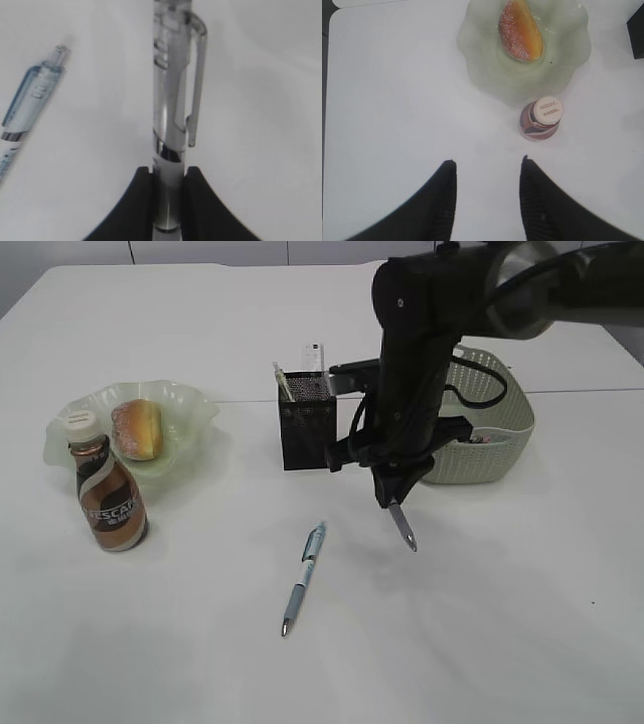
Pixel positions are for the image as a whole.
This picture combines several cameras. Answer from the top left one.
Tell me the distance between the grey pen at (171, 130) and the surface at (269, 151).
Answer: About 101 mm
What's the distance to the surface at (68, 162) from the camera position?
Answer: About 193 mm
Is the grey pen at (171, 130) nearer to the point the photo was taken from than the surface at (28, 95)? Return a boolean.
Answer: True
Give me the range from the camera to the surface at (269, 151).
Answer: About 186 mm
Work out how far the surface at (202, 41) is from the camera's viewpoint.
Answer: About 163 mm
